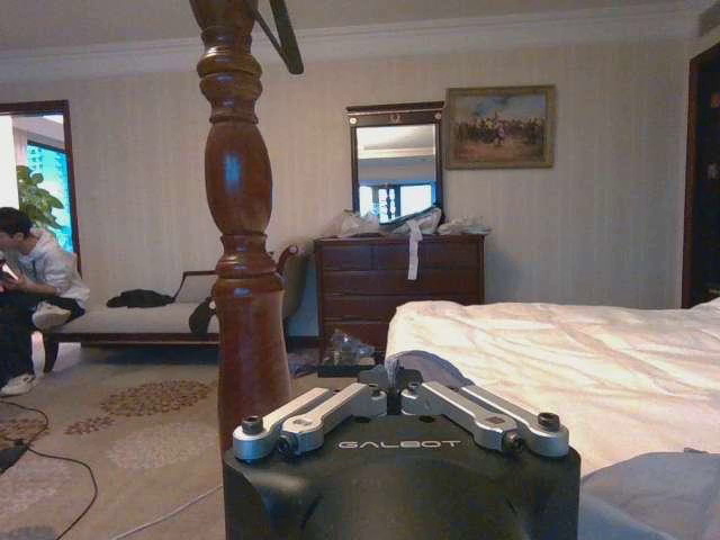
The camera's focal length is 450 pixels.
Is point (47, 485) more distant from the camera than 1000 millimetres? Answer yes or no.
Yes.
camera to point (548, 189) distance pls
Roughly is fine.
342 centimetres.
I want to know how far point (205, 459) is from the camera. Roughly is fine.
181 centimetres.
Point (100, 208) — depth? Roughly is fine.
377 centimetres.
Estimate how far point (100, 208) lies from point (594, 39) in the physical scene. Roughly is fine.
418 centimetres.
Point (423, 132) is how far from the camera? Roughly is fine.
343 centimetres.
